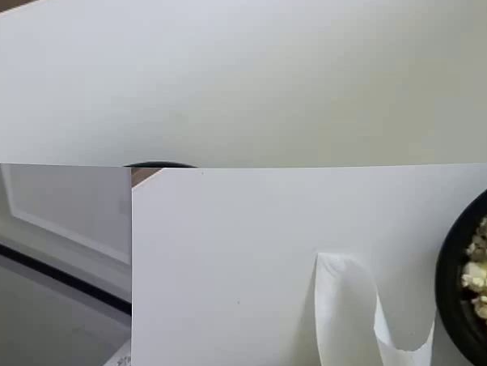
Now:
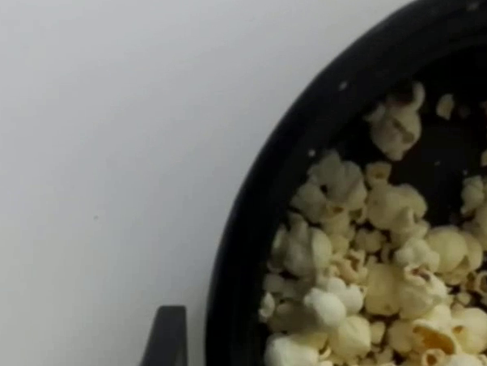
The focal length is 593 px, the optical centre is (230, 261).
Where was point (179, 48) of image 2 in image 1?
[53, 136]
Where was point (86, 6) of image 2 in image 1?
[19, 111]
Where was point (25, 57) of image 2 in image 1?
out of view
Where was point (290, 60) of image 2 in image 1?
[99, 152]
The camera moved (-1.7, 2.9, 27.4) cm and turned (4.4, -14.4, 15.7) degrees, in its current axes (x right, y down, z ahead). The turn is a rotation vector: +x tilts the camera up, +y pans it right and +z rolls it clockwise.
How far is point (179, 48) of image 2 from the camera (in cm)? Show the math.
Same point in image 1: (53, 136)
Lens distortion: small
With the camera's turn undone = (53, 136) rotated by (-4.4, 14.4, -15.7) degrees = (187, 217)
Parallax in y = 217 - 48 = 169 px
Pixels from centre = 217 - 261 = -44 px
Depth = (focal length · move down - pixels from centre · move ahead) / parallax = (593 · 2.9 - (-44) · 27.4) / 169 = (1719.7 - (-1205.6)) / 169 = 2925.3 / 169 = 17.3 cm
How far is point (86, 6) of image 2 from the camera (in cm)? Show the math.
Same point in image 1: (19, 111)
Lens distortion: small
With the camera's turn undone = (19, 111) rotated by (-4.4, 14.4, -15.7) degrees = (152, 204)
Parallax in y = 204 - 6 = 198 px
Pixels from centre = 204 - 261 = -57 px
Depth = (focal length · move down - pixels from centre · move ahead) / parallax = (593 · 2.9 - (-57) · 27.4) / 198 = (1719.7 - (-1561.8)) / 198 = 3281.5 / 198 = 16.6 cm
